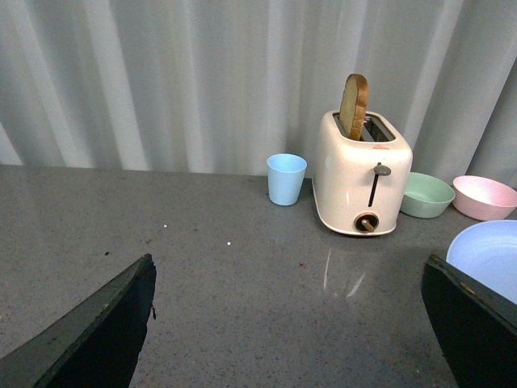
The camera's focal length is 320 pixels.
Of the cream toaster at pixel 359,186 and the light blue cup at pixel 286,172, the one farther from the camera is the light blue cup.
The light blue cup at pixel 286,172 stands 3 inches high.
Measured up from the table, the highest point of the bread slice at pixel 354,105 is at 10 inches.
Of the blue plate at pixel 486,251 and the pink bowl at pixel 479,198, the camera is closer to the blue plate.
